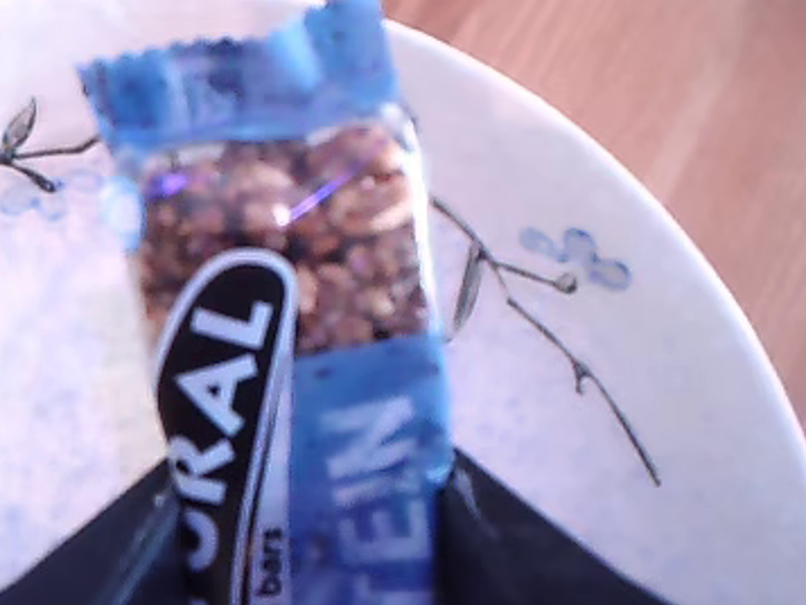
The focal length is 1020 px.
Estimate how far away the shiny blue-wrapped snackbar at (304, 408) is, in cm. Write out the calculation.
Actual span: about 3.3 cm
Opposite edges: (166, 433), (446, 383)
Apparent span = sqrt((446 - 166)^2 + (433 - 383)^2) = 284 px
Distance from the camera = focal length * actual span / apparent span = 1020 * 3.3 / 284 = 11.9 cm
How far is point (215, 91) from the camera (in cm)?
11.7
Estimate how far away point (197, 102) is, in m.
0.117
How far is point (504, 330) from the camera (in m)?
0.173
